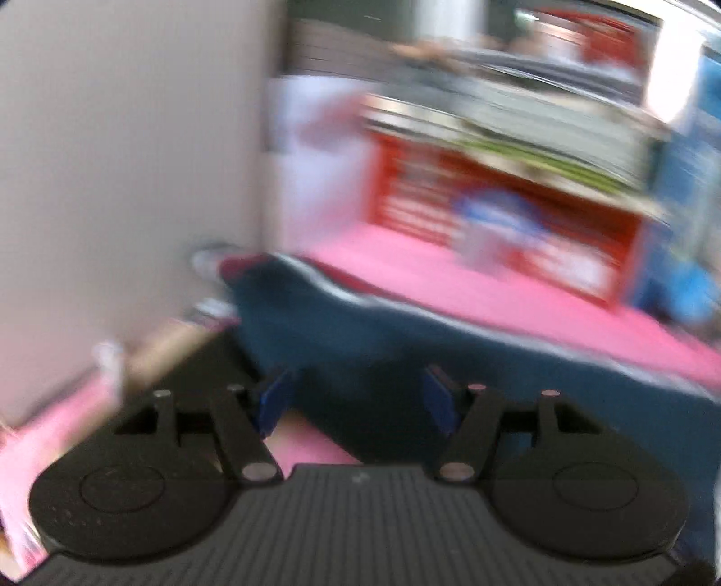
The depth of the pale wall at pixel (126, 180) is 17.5 cm.
Looking through the camera, the surface at (600, 408) is about 19.7 cm away.
Relative to the camera, the surface at (110, 78) sits at a depth of 13.1 cm.
Measured from the camera, the surface at (88, 318) is 17.7 cm away.
Of the surface at (376, 25) and the surface at (390, 547), the more distant from the viewpoint is the surface at (376, 25).
The depth of the surface at (173, 169) is 20.4 cm.
The depth of the surface at (548, 364) is 23.5 cm.
